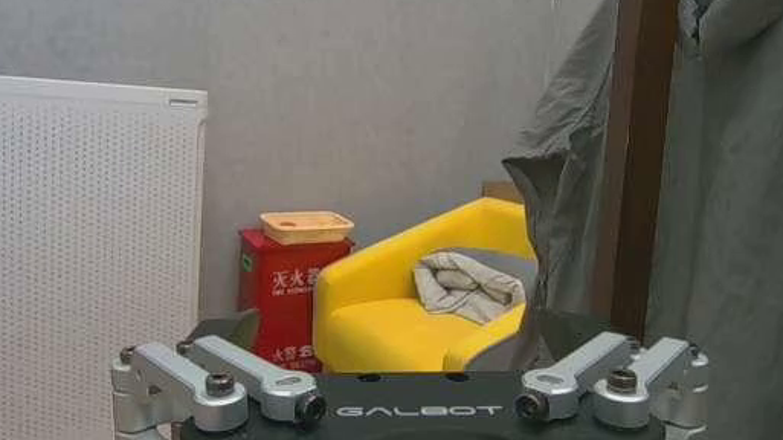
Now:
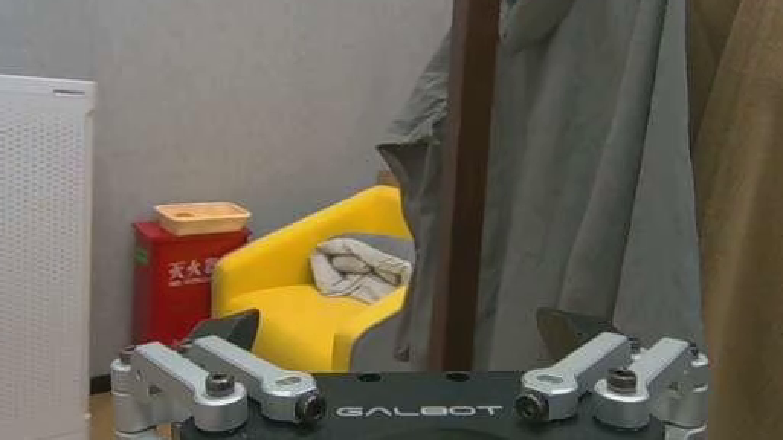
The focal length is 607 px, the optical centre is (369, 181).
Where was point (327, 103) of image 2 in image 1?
[431, 111]
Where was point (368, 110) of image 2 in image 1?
[472, 119]
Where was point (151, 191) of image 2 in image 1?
[258, 200]
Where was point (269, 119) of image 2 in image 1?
[372, 129]
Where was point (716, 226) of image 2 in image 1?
out of view
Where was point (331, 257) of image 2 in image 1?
[436, 271]
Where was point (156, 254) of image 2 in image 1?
[261, 262]
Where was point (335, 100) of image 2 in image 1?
[438, 108]
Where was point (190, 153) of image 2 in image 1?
[294, 162]
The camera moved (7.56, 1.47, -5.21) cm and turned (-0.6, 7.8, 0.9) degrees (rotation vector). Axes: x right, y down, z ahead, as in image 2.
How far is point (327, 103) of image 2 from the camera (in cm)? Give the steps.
Same point in image 1: (431, 111)
Lens distortion: small
With the camera's turn undone = (431, 111) rotated by (0.6, -7.8, -0.9) degrees = (347, 105)
Shift in x = 347 − 327 = 20 px
Pixels from centre = 347 − 369 = -22 px
Depth = (focal length × move right − pixels from centre × move ahead) / shift = (607 × 7.56 − (-22) × (-5.21)) / 20 = (4588.92 − 114.62) / 20 = 4474.3 / 20 = 223.7 cm
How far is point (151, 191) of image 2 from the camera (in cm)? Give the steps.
Same point in image 1: (258, 200)
Lens distortion: small
With the camera's turn undone = (258, 200) rotated by (0.6, -7.8, -0.9) degrees = (170, 197)
Shift in x = 170 − 151 = 19 px
Pixels from centre = 170 − 369 = -199 px
Depth = (focal length × move right − pixels from centre × move ahead) / shift = (607 × 7.56 − (-199) × (-5.21)) / 19 = (4588.92 − 1036.79) / 19 = 3552.13 / 19 = 187.0 cm
